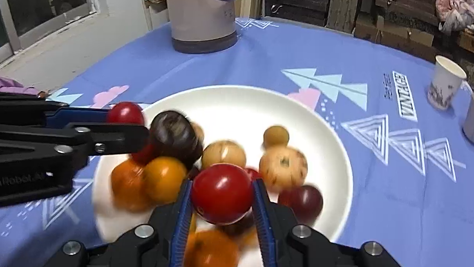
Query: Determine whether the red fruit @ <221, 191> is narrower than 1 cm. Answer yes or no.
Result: no
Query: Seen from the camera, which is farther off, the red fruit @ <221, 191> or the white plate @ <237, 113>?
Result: That's the white plate.
